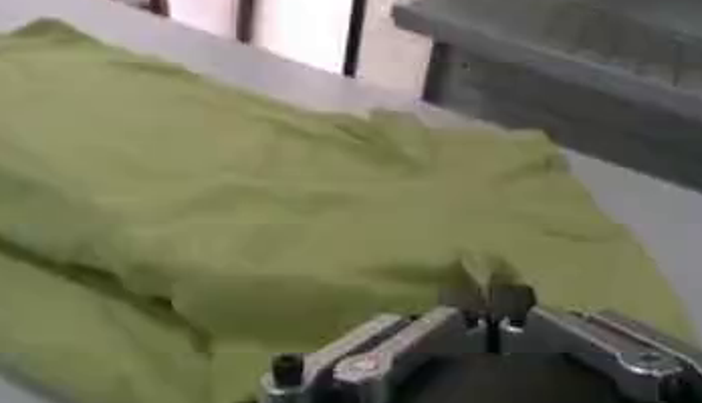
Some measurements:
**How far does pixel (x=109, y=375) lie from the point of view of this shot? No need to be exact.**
272 mm

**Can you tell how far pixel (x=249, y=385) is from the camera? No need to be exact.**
273 mm

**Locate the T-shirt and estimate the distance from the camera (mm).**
(x=182, y=198), 387 mm

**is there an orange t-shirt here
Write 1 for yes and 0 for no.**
0

